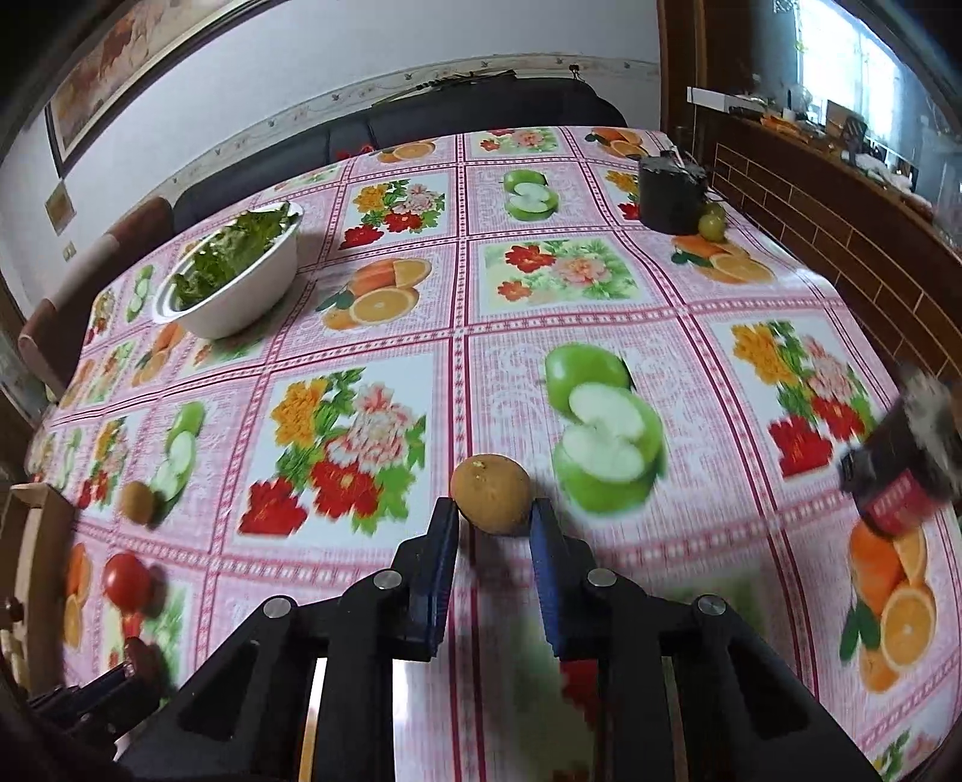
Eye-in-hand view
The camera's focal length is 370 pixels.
width (the round brown fruit at (x=492, y=495)) (cm): 2.6
